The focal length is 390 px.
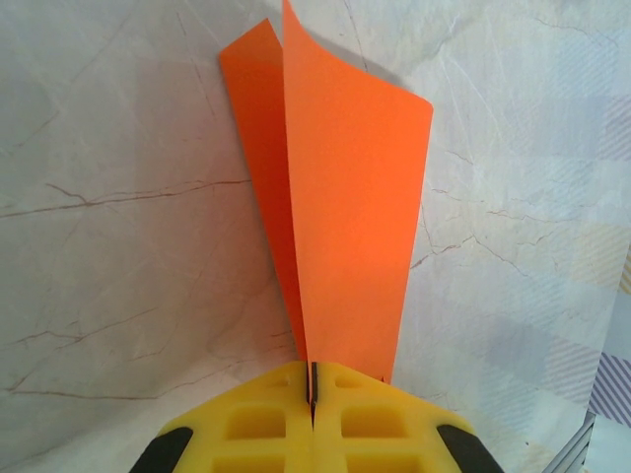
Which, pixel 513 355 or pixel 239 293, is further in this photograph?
pixel 513 355

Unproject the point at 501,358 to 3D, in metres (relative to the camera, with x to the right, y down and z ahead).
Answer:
(0.125, 0.079, 0.252)

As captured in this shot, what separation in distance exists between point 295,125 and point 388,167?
0.149ft

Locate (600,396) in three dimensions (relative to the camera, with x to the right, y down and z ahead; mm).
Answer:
(403, 220, 531)

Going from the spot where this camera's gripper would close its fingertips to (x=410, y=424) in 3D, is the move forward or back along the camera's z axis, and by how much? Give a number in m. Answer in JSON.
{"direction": "back", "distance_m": 0.030}

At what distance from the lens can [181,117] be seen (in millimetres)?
88

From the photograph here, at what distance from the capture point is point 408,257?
0.16 m

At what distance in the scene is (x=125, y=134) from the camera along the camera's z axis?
81 millimetres

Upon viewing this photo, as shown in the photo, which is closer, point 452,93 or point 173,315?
point 173,315

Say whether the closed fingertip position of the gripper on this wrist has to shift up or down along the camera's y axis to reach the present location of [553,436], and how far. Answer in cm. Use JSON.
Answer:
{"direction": "down", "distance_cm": 17.1}

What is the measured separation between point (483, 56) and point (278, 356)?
0.15m

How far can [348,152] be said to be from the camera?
0.12 m

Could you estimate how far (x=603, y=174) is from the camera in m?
0.33

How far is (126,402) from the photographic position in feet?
0.30

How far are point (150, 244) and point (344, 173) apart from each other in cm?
5.9

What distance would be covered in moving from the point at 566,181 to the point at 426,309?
171mm

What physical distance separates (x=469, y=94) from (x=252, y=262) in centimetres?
12.2

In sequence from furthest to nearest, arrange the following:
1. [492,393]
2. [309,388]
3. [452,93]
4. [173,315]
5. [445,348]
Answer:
[492,393] > [445,348] > [452,93] > [173,315] > [309,388]

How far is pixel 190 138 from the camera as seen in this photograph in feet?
0.29

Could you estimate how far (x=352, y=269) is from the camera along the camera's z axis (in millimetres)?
129

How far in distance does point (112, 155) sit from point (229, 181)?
0.03m

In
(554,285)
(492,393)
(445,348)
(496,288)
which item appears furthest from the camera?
(554,285)

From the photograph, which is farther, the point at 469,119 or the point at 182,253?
the point at 469,119

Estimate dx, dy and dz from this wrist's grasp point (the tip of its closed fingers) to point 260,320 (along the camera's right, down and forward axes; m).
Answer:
(-0.015, -0.011, 0.021)

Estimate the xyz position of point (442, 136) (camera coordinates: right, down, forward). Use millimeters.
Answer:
(54, -41, 156)

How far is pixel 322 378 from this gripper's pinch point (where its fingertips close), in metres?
0.01

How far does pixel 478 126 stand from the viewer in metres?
0.17
